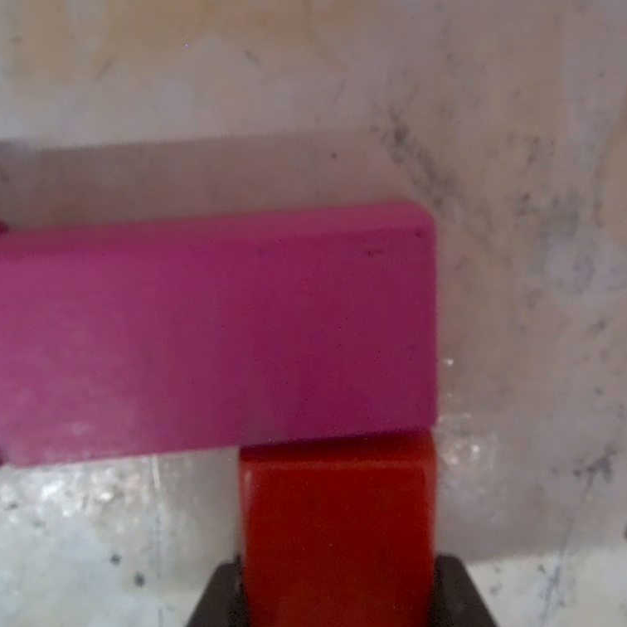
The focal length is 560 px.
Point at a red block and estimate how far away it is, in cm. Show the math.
Pixel: (336, 499)
Opposite edges: (249, 613), (426, 607)
Size in pixels = sqrt((426 - 249)^2 + (613 - 607)^2) = 177 px
Physical size: about 2.7 cm
Depth = focal length * physical size / size in pixels = 560 * 2.7 / 177 = 8.5 cm
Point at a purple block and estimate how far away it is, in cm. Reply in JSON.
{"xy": [236, 330], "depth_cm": 7.5}
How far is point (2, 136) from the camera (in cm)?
8.1
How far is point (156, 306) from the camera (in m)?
0.074
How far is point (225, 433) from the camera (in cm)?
7.9
